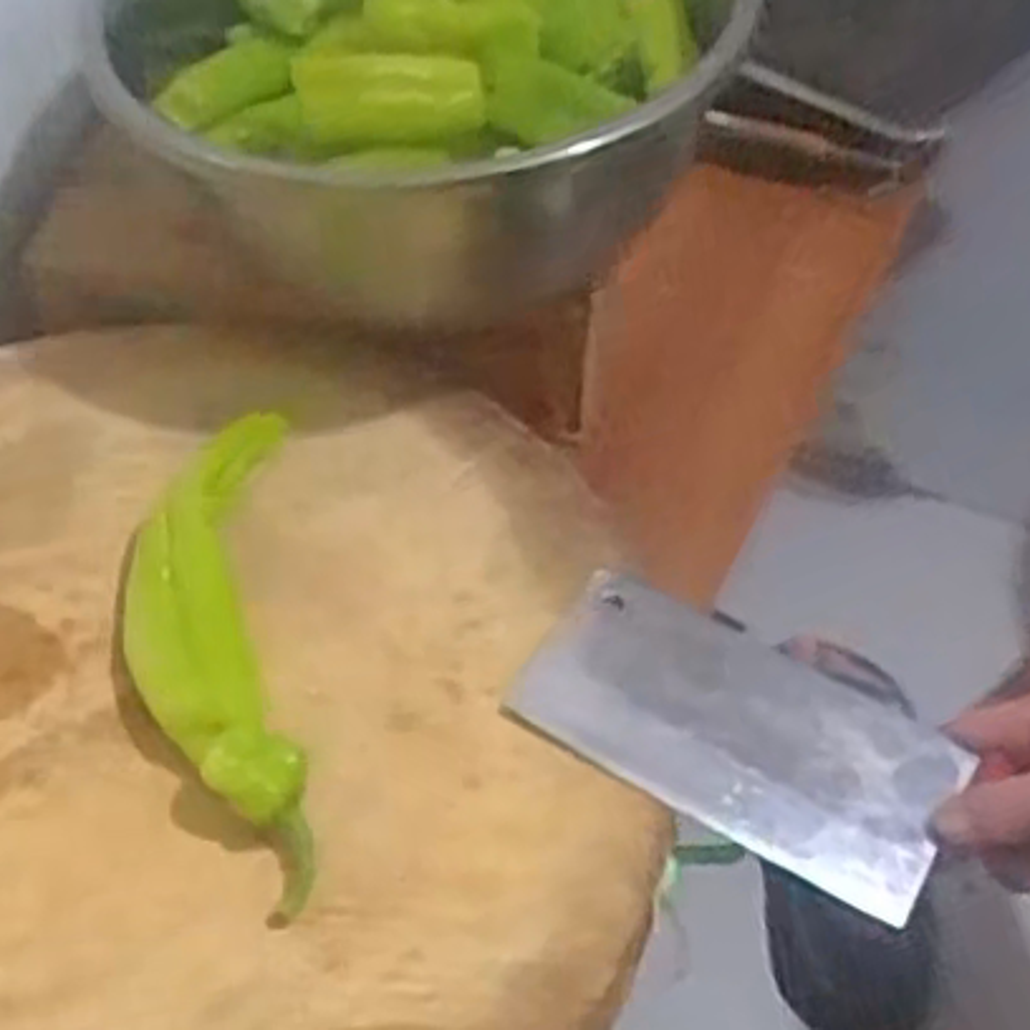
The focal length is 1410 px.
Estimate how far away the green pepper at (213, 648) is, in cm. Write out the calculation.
Opposite edges: (245, 414), (277, 926)
Actual size ≈ 21.3 cm
Size in pixels = √((277 − 245)² + (926 − 414)²) = 513 px
Distance = focal length × actual size / size in pixels = 1410 × 21.3 / 513 = 58.5 cm
